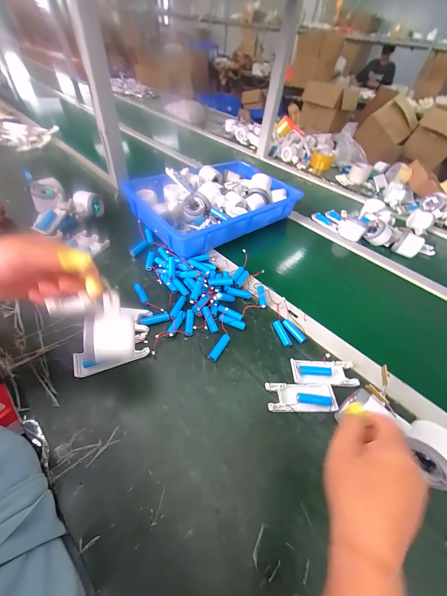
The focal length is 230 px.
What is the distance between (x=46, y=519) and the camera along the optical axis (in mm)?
219

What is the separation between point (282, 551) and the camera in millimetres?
243

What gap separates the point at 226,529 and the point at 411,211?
0.98 meters

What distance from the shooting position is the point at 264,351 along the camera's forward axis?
39.8 centimetres

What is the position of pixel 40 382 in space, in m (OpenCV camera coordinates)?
(-0.264, 0.121, 0.327)

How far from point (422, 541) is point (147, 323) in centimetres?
45.4

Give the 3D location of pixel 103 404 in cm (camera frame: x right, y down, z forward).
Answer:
(-16.8, 14.9, 31.8)

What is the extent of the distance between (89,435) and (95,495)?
6.5 centimetres

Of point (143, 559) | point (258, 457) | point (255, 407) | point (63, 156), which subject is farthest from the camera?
point (63, 156)

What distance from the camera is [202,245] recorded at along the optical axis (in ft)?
1.67

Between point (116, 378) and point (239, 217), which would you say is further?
point (239, 217)

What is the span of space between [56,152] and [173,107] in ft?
2.76

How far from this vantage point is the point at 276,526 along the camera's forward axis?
25.5 cm

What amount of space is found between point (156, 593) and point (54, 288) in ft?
1.04

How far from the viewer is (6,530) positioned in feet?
0.60

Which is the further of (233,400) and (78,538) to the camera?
(233,400)

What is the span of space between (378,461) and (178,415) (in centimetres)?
23.3

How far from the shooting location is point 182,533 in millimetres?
245

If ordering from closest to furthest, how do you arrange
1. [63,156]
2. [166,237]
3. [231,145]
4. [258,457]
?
[258,457]
[166,237]
[63,156]
[231,145]

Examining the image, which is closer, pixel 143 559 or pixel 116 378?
pixel 143 559

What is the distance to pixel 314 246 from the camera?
0.70 m

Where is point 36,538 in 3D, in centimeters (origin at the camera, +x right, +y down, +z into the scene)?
(-16.6, 21.3, 20.1)

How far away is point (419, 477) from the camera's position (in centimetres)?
18.5
